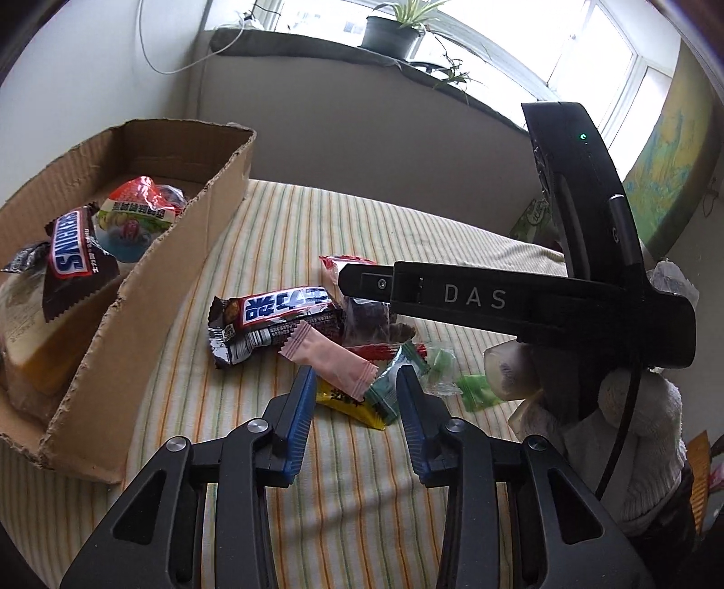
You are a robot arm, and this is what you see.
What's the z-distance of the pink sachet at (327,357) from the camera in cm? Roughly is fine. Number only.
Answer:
14
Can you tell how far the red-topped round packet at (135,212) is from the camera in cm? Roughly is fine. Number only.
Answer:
9
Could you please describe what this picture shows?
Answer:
A black gripper is positioned over wrapped snacks on a striped cloth, with an open cardboard box of packets on the left, a gloved hand holding a black device marked DAS on the right, and a potted plant by the windows behind.
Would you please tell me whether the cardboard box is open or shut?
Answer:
The cardboard box is open at the top.
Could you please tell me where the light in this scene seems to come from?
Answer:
Daylight from the windows
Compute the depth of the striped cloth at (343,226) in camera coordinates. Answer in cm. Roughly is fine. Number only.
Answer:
24
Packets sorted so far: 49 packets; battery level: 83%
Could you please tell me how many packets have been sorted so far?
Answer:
So far, 49 packets have been sorted.
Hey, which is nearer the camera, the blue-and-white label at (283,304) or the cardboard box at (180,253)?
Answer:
cardboard box
